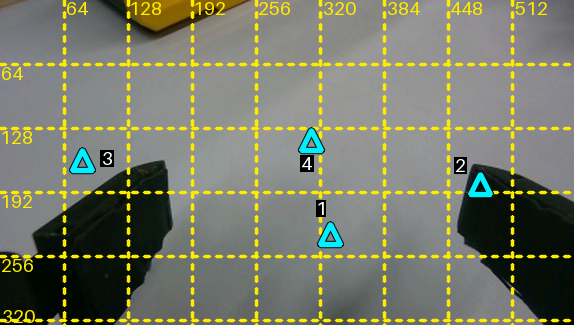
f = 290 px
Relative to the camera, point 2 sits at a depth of 0.08 meters.
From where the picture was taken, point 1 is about 0.15 meters away.
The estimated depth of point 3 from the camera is 0.17 meters.
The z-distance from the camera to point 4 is 0.18 meters.
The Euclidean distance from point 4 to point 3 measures 0.14 meters.
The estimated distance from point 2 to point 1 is 0.08 meters.
